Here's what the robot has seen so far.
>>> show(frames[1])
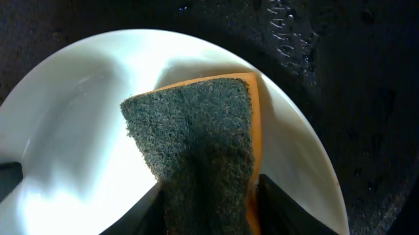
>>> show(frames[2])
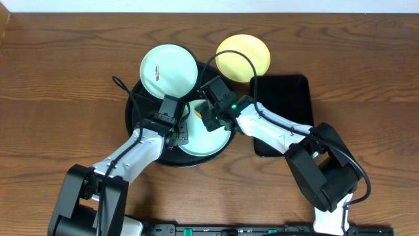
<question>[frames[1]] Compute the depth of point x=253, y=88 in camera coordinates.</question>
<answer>It's about 8.8 cm away.</answer>
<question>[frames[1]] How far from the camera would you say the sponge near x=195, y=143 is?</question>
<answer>I'd say 8.2 cm.</answer>
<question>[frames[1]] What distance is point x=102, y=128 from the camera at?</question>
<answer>That's 12.1 cm.</answer>
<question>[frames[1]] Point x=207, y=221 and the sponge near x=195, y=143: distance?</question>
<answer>Just about 2.9 cm.</answer>
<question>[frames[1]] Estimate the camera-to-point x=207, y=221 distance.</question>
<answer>That's 7.9 cm.</answer>
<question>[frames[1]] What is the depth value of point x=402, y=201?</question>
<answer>The depth is 9.7 cm.</answer>
